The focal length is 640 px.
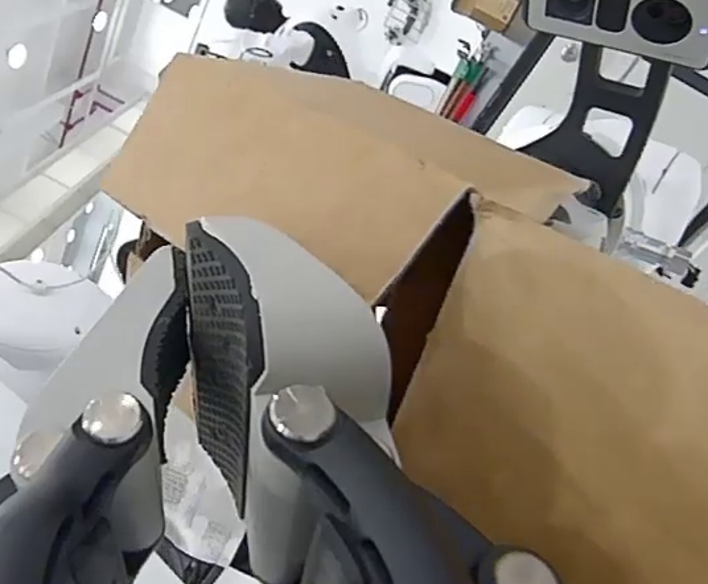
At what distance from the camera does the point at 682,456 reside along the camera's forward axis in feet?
0.34

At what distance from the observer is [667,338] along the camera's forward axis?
0.11 metres

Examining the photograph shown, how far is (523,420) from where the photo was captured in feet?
0.38

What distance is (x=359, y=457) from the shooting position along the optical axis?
81 mm

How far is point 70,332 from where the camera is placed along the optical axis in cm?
48.2

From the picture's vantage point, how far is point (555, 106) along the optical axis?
0.93 metres

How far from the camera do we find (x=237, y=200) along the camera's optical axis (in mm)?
148

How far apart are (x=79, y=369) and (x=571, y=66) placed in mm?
930

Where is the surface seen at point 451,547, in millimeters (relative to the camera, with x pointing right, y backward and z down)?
(10, -75, 29)

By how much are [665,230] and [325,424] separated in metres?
0.32

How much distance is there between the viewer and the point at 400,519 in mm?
75

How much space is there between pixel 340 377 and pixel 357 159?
6.0 cm

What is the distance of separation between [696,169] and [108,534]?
37.5 cm

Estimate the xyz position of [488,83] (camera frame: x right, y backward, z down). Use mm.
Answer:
(196, -986, -309)

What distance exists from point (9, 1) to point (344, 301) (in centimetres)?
598.3

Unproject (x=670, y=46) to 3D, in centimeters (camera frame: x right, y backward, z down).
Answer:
(10.3, -22.0, -8.0)

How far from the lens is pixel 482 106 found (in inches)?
38.72
